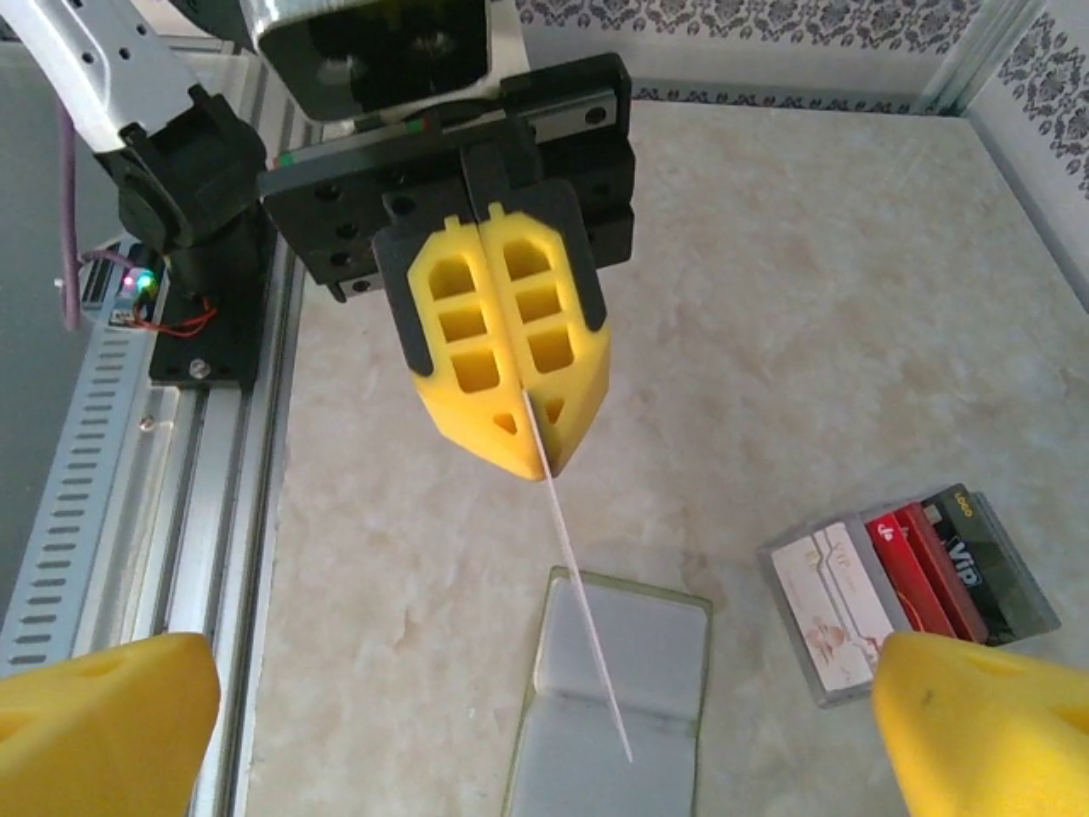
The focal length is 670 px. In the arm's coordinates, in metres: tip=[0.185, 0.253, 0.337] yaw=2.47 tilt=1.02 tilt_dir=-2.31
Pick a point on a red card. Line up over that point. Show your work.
Red card: pixel (912, 588)
Where the gripper would land: (474, 794)
Error right in the image ≈ 0.250 m
Error up in the image ≈ 0.104 m
Image right, in the arm's axes = (cos(yaw), sin(yaw)) = (cos(2.47), sin(2.47)) = (-0.783, 0.622)
Image up, in the arm's axes = (-sin(yaw), cos(yaw)) = (-0.622, -0.783)
Move = error right × image right + error up × image up = 0.250 × (-0.783, 0.622) + 0.104 × (-0.622, -0.783) = (-0.260, 0.074) m
New position = tip + move = (0.185, 0.253) + (-0.260, 0.074) = (-0.075, 0.327) m
Length of the move = √((-0.260)² + 0.074²) = 0.270 m
Lined up to begin with (within 0.02 m)? 0.270 ≥ 0.02, so no
